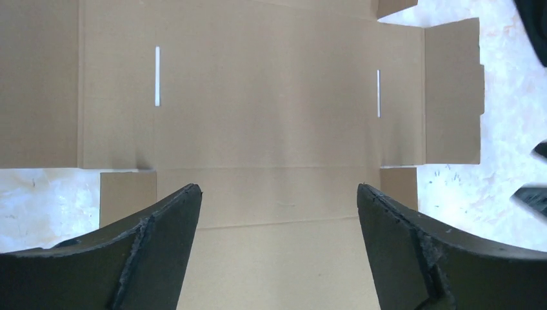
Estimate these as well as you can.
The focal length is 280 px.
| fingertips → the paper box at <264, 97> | 17.6 cm. |
